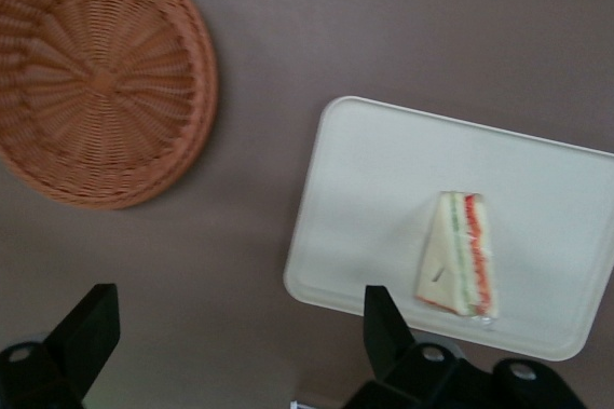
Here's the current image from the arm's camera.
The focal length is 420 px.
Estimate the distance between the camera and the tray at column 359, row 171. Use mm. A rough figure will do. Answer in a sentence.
The picture puts the tray at column 359, row 171 at a depth of 510 millimetres.
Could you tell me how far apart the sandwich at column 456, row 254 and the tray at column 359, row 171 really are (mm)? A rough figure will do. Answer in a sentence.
The distance separating the sandwich at column 456, row 254 and the tray at column 359, row 171 is roughly 141 millimetres.
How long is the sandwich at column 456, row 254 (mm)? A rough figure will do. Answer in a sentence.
The length of the sandwich at column 456, row 254 is about 141 millimetres.
